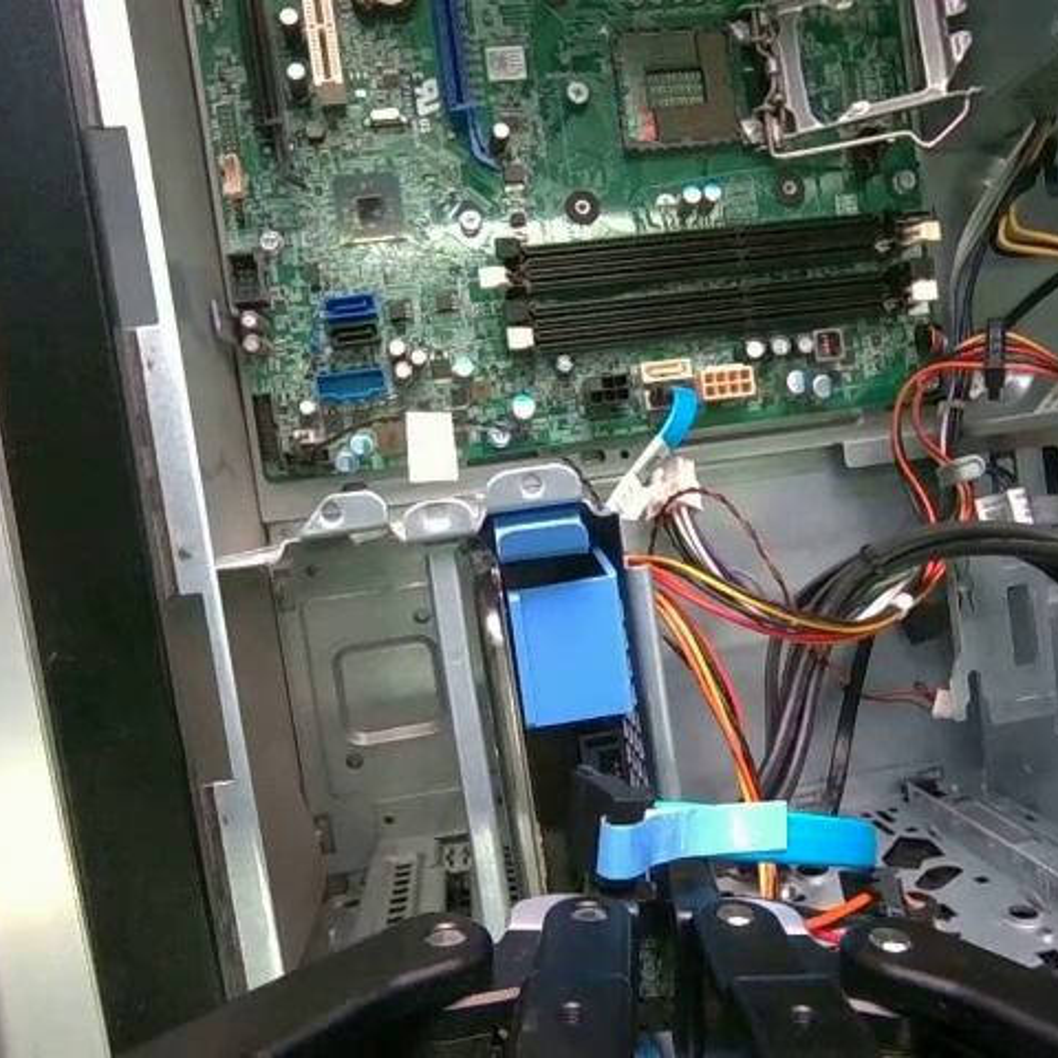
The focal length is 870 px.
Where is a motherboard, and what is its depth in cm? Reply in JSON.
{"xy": [510, 214], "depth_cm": 30.3}
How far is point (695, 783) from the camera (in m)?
0.327
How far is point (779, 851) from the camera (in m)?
0.135
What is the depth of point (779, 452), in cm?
32.9
